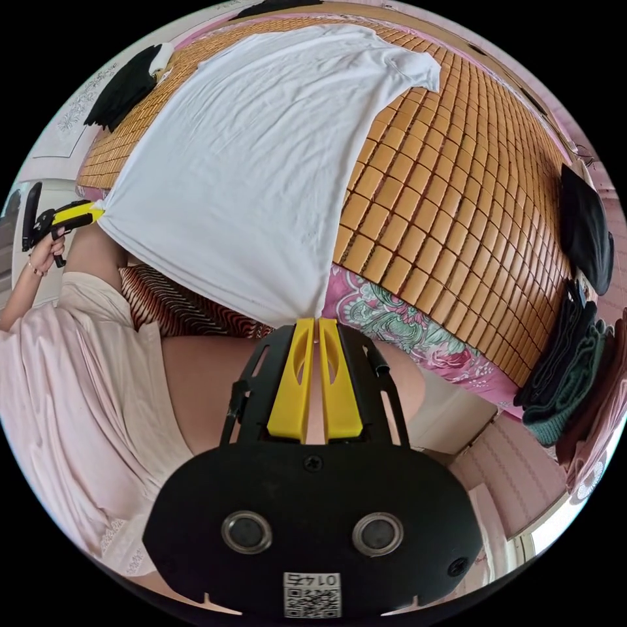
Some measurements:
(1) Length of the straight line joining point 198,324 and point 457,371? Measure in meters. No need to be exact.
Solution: 0.49 m
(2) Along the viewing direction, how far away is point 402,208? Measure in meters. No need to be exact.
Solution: 0.19 m
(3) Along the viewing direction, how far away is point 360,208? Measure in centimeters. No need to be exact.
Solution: 20 cm
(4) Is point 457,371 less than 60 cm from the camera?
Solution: yes
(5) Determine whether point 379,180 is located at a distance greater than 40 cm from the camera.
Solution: no
